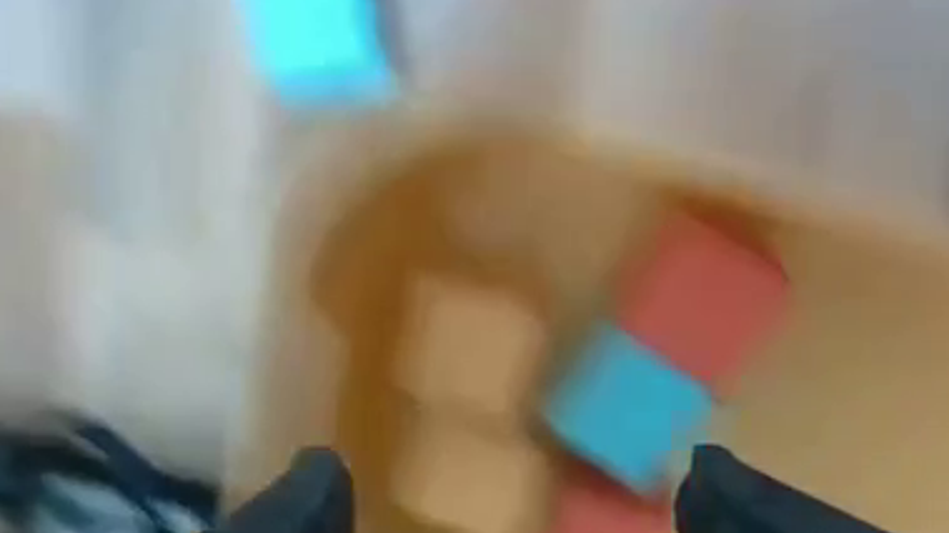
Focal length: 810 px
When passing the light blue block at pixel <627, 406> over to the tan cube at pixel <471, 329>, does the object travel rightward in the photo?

no

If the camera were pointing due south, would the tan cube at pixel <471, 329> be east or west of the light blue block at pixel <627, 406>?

east

